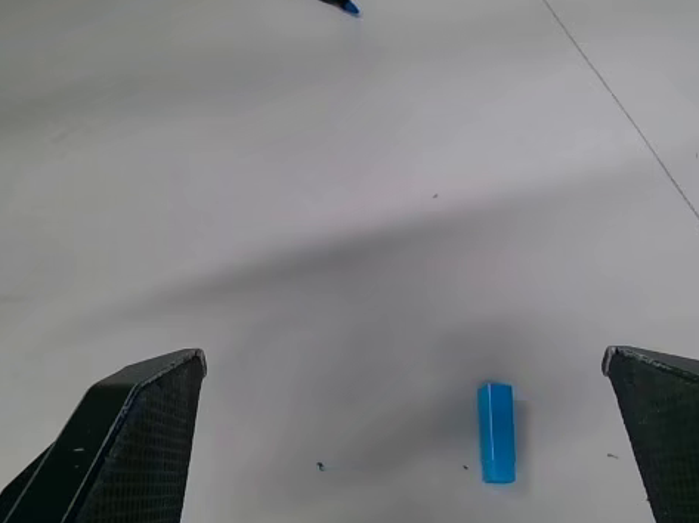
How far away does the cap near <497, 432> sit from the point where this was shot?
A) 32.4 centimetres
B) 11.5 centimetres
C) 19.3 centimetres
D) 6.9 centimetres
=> C
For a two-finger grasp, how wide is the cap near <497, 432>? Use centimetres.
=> 1.2 centimetres
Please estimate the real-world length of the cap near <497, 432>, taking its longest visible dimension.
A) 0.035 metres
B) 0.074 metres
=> A
